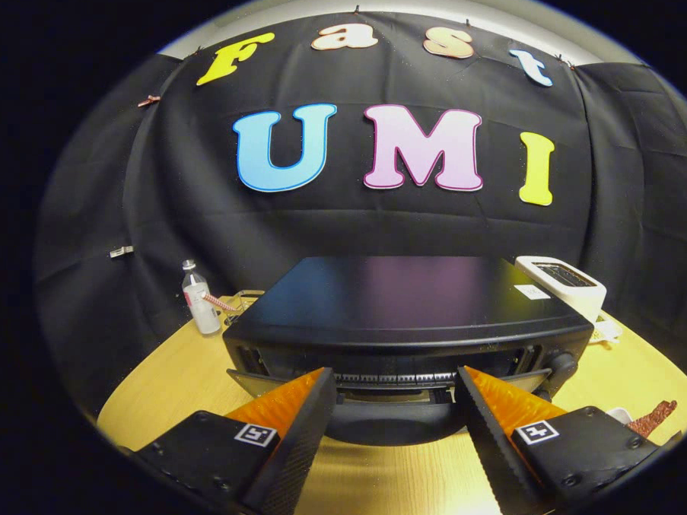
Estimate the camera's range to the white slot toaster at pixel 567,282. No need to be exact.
28 centimeters
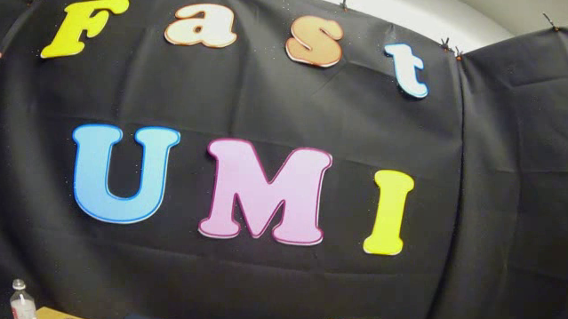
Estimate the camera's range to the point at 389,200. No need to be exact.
91 centimeters
